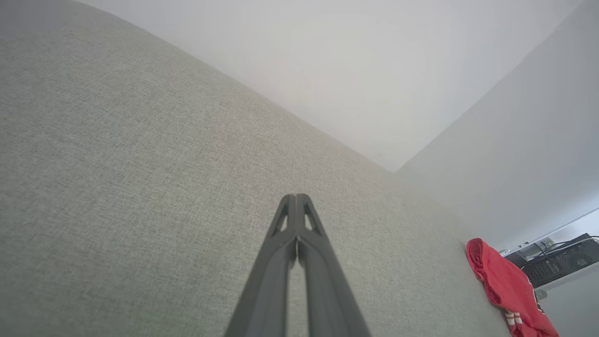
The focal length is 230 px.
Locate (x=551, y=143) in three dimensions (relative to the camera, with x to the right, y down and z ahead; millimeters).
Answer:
(893, -55, 759)

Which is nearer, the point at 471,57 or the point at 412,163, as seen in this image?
the point at 471,57

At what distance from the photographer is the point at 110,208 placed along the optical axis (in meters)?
0.17

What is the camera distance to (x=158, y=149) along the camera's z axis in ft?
0.73

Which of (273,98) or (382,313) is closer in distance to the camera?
(382,313)

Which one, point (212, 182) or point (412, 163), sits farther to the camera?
point (412, 163)

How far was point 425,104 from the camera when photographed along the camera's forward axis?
0.68m

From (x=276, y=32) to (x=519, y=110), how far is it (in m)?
0.78

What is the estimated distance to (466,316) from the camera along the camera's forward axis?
32.2cm

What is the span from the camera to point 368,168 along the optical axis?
46.4 centimetres

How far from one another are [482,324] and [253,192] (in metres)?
0.41

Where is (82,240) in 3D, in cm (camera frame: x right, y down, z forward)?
(-14.5, 5.4, 14.6)

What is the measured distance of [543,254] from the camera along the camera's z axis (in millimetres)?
1231

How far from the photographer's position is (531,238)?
110.4cm

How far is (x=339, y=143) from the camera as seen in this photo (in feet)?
1.57

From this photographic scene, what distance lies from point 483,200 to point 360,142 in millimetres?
626

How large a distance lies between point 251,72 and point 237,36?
3.63 inches
